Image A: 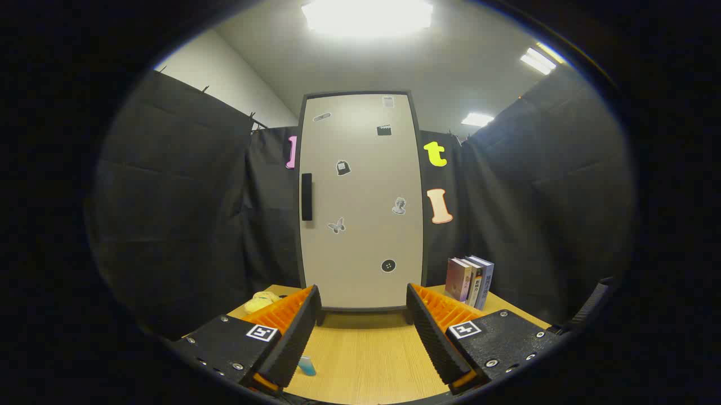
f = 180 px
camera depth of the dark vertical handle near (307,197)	475 millimetres
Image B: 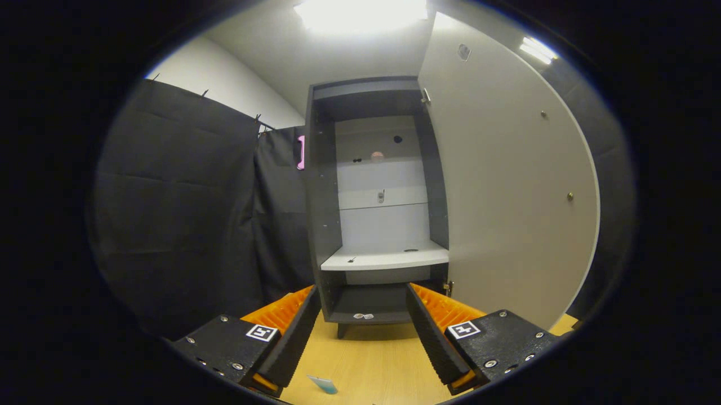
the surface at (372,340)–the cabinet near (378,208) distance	547 millimetres
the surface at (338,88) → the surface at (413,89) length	237 millimetres
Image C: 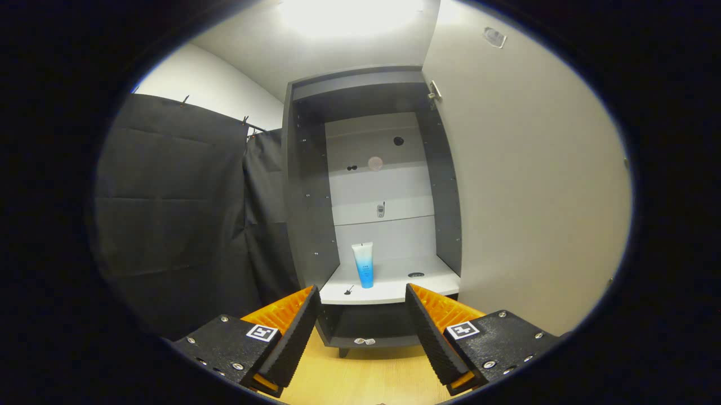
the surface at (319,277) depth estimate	417 millimetres
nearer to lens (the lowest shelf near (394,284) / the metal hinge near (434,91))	the metal hinge
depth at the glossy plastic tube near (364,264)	408 millimetres
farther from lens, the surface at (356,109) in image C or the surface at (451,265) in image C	the surface at (356,109) in image C
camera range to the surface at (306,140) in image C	451 millimetres
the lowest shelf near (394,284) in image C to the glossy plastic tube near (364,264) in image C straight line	98 millimetres
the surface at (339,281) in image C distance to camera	461 millimetres
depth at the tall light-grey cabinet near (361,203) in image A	496 millimetres
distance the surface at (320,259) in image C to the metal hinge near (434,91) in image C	540 millimetres
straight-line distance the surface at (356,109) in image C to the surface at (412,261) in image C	605 millimetres
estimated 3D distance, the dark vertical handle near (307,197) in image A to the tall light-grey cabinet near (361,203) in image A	147 millimetres
